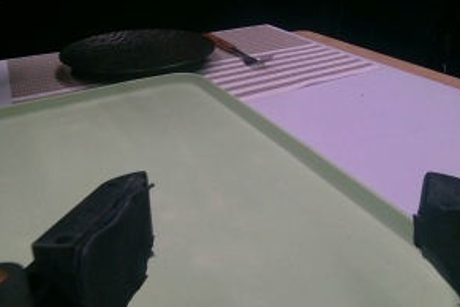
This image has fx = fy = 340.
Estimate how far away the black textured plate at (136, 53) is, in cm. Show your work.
Actual span ≈ 21.2 cm
Edge pixels: (59, 56), (213, 48)
Apparent span = √((213 − 59)² + (56 − 48)²) = 154 px
Distance from the camera = focal length × actual span / apparent span = 340 × 21.2 / 154 = 46.8 cm
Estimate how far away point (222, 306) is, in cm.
17.3
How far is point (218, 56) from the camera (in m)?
0.530
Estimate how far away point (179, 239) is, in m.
0.209
